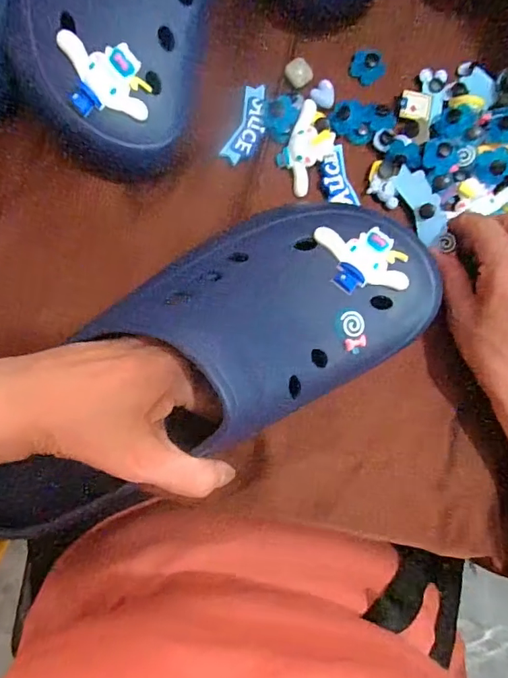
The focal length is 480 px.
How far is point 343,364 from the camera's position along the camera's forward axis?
0.874 ft

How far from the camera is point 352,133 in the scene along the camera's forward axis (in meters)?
0.35

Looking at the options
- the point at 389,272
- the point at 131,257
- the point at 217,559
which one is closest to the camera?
the point at 389,272

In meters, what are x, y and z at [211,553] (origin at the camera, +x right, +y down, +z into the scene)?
(-0.028, 0.139, 0.310)

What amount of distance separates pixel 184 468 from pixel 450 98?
0.32m

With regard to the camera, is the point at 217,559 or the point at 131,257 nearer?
the point at 217,559

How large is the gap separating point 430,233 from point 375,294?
0.330 feet

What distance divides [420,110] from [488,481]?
26.7 cm

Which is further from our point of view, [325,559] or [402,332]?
[325,559]

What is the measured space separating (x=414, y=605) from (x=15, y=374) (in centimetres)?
27.9

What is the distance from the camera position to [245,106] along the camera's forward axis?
0.34 m

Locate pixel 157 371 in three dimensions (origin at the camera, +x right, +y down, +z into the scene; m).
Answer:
(-0.046, 0.015, 0.232)

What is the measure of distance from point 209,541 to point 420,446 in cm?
15.7

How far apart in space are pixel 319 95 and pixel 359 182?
6.8cm

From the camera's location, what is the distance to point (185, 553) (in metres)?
0.31

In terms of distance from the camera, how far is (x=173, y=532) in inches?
12.74

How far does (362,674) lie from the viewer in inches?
8.58

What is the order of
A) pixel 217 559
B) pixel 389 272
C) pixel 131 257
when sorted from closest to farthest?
pixel 389 272 → pixel 217 559 → pixel 131 257

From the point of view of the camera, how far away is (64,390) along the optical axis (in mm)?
225

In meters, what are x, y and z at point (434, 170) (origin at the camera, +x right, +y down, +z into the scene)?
(0.127, -0.119, 0.338)

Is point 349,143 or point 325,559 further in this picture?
point 349,143

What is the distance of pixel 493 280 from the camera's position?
0.29 metres

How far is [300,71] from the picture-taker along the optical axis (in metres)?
0.35
